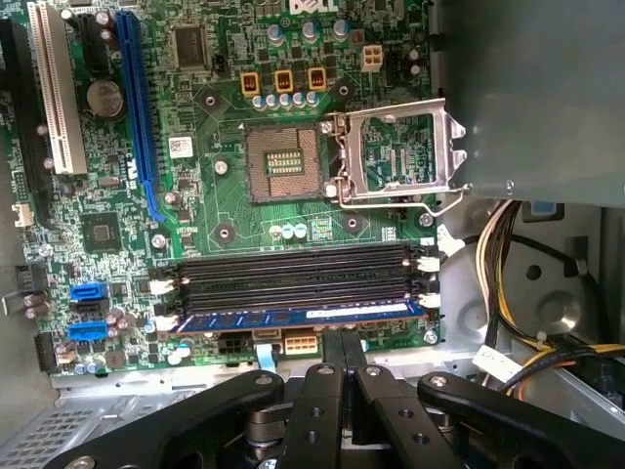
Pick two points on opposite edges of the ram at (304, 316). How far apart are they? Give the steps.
True span ≈ 13.3 cm
Edge pixels: (180, 325), (421, 308)
Apparent span = sqrt((421 - 180)^2 + (325 - 308)^2) = 242 px
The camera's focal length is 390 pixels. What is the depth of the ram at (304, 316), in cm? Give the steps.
Depth = focal length * true span / apparent span = 390 * 13.3 / 242 = 21.4 cm
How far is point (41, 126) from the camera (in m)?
0.206
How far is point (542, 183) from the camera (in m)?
0.137
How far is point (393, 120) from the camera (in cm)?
20.5
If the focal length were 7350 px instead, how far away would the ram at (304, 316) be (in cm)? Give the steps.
Depth = focal length * true span / apparent span = 7350 * 13.3 / 242 = 403.9 cm
